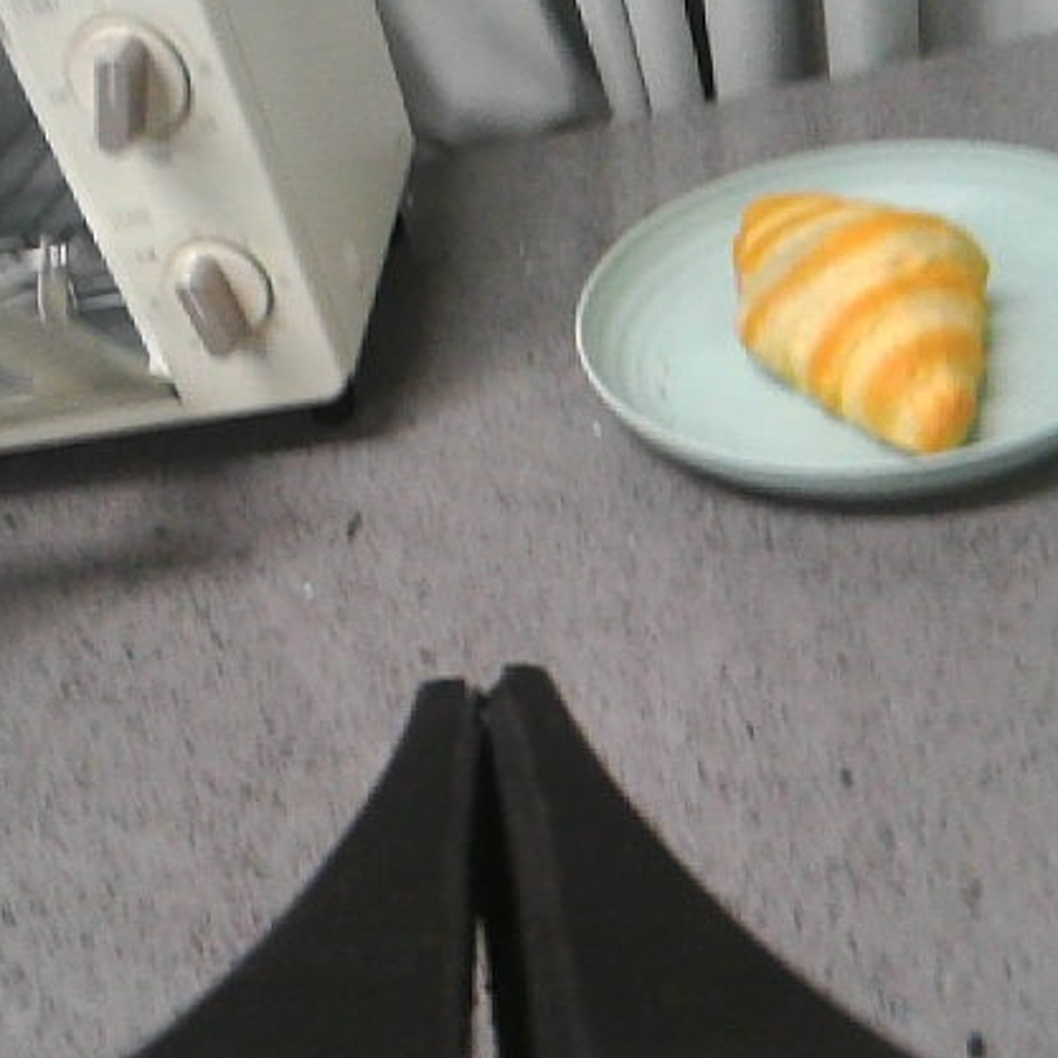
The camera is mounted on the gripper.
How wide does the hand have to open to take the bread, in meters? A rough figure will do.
0.08 m
